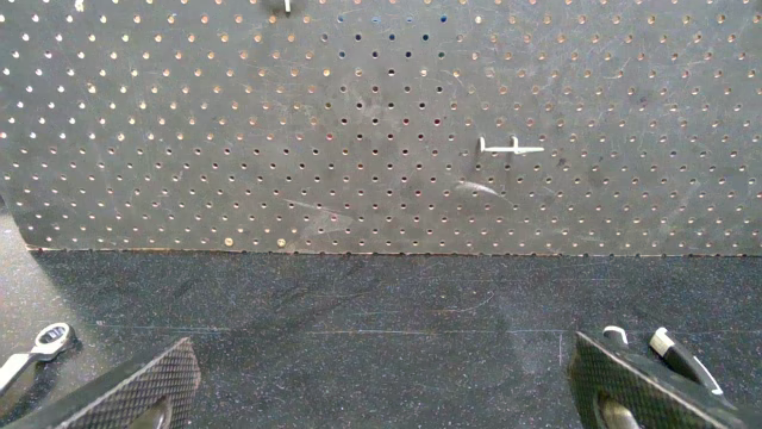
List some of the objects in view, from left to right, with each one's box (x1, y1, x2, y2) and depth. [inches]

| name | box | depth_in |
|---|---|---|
| silver wrench | [0, 323, 75, 396] | 11.3 |
| black and white tool | [649, 327, 723, 397] | 10.4 |

